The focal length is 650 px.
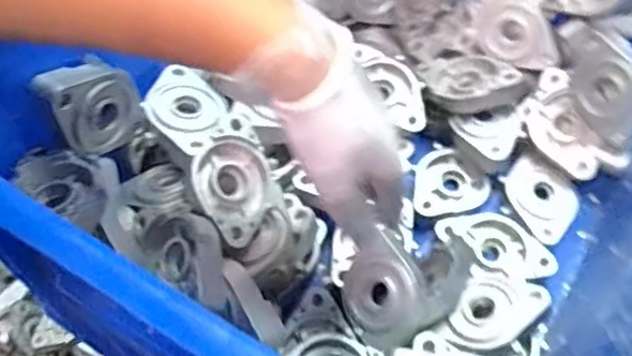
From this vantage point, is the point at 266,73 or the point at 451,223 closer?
the point at 266,73

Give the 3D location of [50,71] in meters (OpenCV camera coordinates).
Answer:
(-0.175, -0.070, 0.427)

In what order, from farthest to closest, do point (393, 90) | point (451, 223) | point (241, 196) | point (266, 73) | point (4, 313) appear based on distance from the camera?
point (4, 313)
point (393, 90)
point (451, 223)
point (241, 196)
point (266, 73)

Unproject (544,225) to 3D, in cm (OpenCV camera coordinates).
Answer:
(20.4, 4.2, 57.6)

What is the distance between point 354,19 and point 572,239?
0.29 m

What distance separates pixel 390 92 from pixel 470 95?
7.8 cm

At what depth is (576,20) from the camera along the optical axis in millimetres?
593

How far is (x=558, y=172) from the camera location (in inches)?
23.78

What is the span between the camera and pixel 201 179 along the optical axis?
19.05 inches

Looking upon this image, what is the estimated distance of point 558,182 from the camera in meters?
0.60

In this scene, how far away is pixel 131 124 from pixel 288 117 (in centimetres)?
19.0

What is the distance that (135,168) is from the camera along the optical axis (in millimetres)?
515

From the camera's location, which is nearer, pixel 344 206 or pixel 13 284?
pixel 344 206

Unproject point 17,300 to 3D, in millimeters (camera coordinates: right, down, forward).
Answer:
(-431, 177, 933)

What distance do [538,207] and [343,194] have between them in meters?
0.28

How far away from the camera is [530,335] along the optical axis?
0.52 metres

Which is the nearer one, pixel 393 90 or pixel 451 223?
pixel 451 223

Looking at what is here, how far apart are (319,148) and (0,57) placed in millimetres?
211

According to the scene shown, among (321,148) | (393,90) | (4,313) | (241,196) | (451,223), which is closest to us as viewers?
(321,148)

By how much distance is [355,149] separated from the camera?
1.152 feet

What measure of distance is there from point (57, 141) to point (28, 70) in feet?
0.19

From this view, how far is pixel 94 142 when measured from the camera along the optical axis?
0.47 metres

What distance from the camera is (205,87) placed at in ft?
1.76
